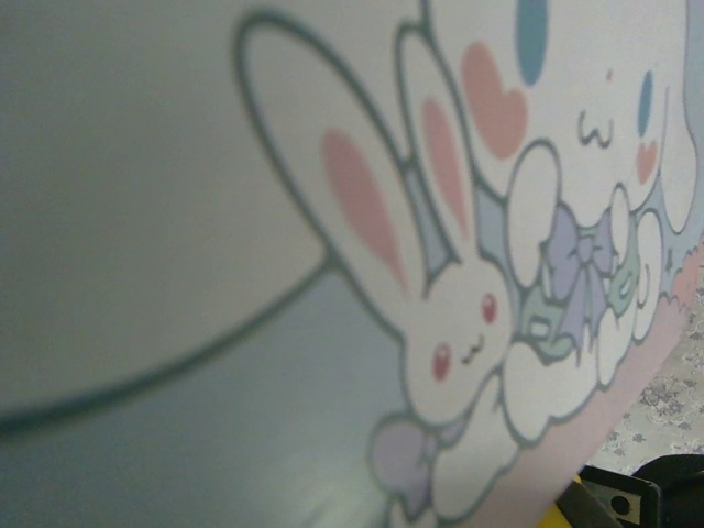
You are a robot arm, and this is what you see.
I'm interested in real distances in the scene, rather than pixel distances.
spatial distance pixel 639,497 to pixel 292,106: 18.3 cm
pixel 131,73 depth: 2.8 cm
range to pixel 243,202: 3.3 cm
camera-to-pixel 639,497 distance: 15.0 cm
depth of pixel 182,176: 3.0 cm
